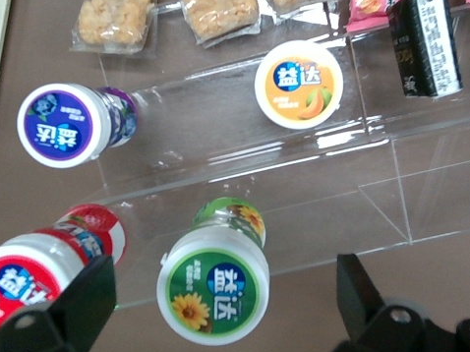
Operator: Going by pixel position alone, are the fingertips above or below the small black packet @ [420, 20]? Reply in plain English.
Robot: In the picture, the fingertips are below the small black packet @ [420, 20].
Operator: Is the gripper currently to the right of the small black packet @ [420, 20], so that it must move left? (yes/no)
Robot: No.
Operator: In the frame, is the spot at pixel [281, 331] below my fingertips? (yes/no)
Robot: Yes.
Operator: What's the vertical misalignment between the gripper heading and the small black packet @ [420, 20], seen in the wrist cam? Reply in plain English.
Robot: Just 11.3cm up.
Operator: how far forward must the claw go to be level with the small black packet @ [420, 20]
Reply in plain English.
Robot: 11.6cm ahead.
